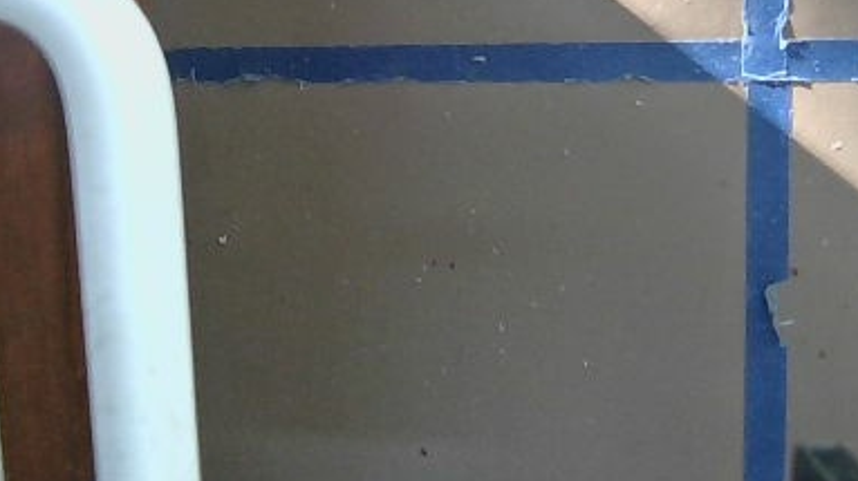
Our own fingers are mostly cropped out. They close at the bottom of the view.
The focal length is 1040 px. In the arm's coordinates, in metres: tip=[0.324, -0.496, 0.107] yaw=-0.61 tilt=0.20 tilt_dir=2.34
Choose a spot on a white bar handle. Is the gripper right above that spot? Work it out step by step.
White bar handle: at (126, 296)
Where the gripper would land: (524, 295)
Error right in the image ≈ -0.030 m
Error up in the image ≈ 0.040 m
Image right, in the arm's axes = (cos(yaw), sin(yaw)) = (cos(-0.61), sin(-0.61)) = (0.820, -0.573)
Image up, in the arm's axes = (-sin(yaw), cos(yaw)) = (0.573, 0.820)
Move = error right × image right + error up × image up = -0.030 × (0.820, -0.573) + 0.040 × (0.573, 0.820) = (-0.002, 0.050) m
New position = tip + move = (0.324, -0.496) + (-0.002, 0.050) = (0.322, -0.446) m
Distance to move = √((-0.002)² + 0.050²) = 0.050 m
Lined up (within 0.02 m)? 0.050 ≥ 0.02, so no
